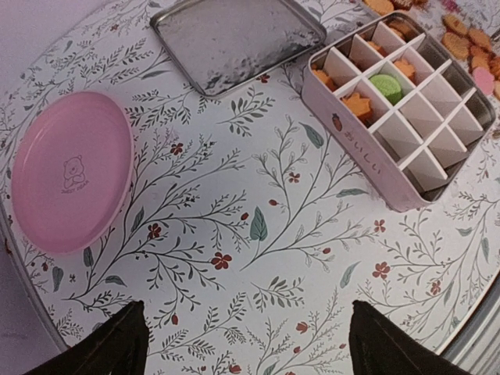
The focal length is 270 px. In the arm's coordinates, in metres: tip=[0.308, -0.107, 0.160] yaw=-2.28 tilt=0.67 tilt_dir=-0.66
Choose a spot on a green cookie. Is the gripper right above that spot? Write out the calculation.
Green cookie: pixel (387, 85)
Spot straight below the gripper: (255, 273)
Gap right in the image ≈ 0.140 m
Gap up in the image ≈ 0.184 m
Image right, in the arm's axes = (cos(yaw), sin(yaw)) = (cos(-2.28), sin(-2.28)) = (-0.651, -0.759)
Image up, in the arm's axes = (-sin(yaw), cos(yaw)) = (0.759, -0.651)
Move = gap right * image right + gap up * image up = 0.140 * (-0.651, -0.759) + 0.184 * (0.759, -0.651) = (0.049, -0.226) m
New position = tip + move = (0.308, -0.107) + (0.049, -0.226) = (0.357, -0.333) m
Length of the move = sqrt(0.049^2 + (-0.226)^2) = 0.231 m
Lined up (within 0.02 m)? 0.231 >= 0.02, so no
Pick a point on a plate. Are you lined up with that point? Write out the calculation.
Plate: pixel (72, 172)
Spot straight below the gripper: (255, 273)
Gap right in the image ≈ -0.220 m
Gap up in the image ≈ 0.103 m
Image right, in the arm's axes = (cos(yaw), sin(yaw)) = (cos(-2.28), sin(-2.28)) = (-0.651, -0.759)
Image up, in the arm's axes = (-sin(yaw), cos(yaw)) = (0.759, -0.651)
Move = gap right * image right + gap up * image up = -0.220 * (-0.651, -0.759) + 0.103 * (0.759, -0.651) = (0.221, 0.100) m
New position = tip + move = (0.308, -0.107) + (0.221, 0.100) = (0.529, -0.007) m
Length of the move = sqrt(0.221^2 + 0.100^2) = 0.243 m
Lined up (within 0.02 m)? 0.243 >= 0.02, so no
